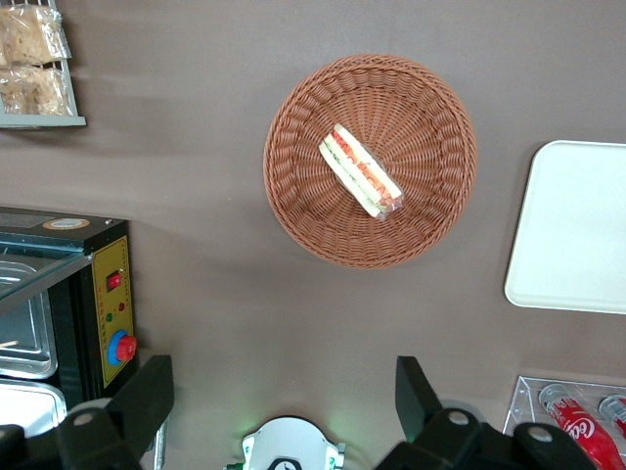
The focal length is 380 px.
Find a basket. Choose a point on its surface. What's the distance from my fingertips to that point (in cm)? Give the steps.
Where the fingertips would meet: pixel (287, 361), depth ≈ 16.3 cm
Basket: pixel (293, 195), depth ≈ 57.9 cm
Forward = object depth - fingertip depth = 57.9 - 16.3 = 41.6 cm
Right of the fingertips ≈ -2.1 cm
Down from the fingertips ≈ -12.0 cm
Total distance = sqrt(forward^2 + right^2 + down^2) = sqrt(41.6^2 + (-2.1)^2 + (-12.0)^2) = 43.3 cm
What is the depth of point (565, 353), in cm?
65.3
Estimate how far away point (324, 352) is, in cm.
68.4
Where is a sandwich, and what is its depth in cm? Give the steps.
Position in the image: (359, 171)
Edge pixels: (344, 185), (375, 159)
Apparent size = sqrt((375 - 344)^2 + (185 - 159)^2) = 40 px
True size ≈ 5.1 cm
Distance = focal length * true size / apparent size = 380 * 5.1 / 40 = 48.4 cm
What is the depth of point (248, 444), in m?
0.726
